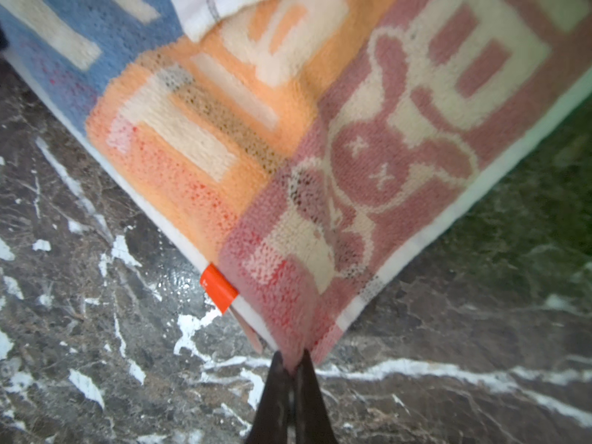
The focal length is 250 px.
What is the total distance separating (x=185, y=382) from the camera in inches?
5.29

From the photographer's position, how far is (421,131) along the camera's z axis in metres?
0.094

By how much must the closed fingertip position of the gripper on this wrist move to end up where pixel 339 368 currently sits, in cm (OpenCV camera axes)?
(2.4, 1.6, 2.7)

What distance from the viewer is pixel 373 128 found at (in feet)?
0.312

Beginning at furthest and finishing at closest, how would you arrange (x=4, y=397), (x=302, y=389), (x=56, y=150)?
(x=4, y=397), (x=56, y=150), (x=302, y=389)

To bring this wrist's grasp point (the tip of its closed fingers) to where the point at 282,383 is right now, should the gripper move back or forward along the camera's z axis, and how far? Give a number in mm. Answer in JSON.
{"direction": "back", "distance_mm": 20}

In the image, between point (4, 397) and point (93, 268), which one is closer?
point (93, 268)

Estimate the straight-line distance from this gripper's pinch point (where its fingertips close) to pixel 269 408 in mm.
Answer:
29

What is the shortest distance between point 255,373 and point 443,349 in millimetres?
90

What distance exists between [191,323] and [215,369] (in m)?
0.027

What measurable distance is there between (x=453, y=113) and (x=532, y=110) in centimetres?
2.7

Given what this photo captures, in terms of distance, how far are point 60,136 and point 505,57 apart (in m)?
0.187

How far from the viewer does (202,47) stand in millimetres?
91

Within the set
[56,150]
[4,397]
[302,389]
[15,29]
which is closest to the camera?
[302,389]

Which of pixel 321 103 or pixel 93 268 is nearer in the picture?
pixel 321 103

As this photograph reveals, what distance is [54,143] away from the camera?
0.116m

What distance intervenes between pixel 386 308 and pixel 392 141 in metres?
0.067

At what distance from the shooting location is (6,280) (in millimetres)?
136

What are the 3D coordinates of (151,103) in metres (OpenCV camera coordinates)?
(-0.048, -0.037, 0.081)

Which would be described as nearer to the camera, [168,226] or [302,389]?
[302,389]

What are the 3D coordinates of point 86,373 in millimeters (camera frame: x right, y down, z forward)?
(-123, 83, 142)

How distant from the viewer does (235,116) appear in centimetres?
8.5

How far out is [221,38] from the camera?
0.298 feet

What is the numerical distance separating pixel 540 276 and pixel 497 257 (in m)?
0.018

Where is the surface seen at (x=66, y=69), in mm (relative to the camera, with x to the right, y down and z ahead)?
(-86, -53, 91)

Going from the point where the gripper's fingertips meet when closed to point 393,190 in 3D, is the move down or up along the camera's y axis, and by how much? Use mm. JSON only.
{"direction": "up", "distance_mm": 62}

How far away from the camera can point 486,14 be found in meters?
0.086
